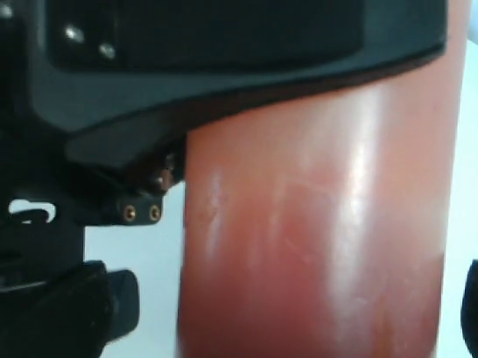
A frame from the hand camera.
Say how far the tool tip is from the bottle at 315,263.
1.5 in

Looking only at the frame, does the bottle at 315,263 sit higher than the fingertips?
yes

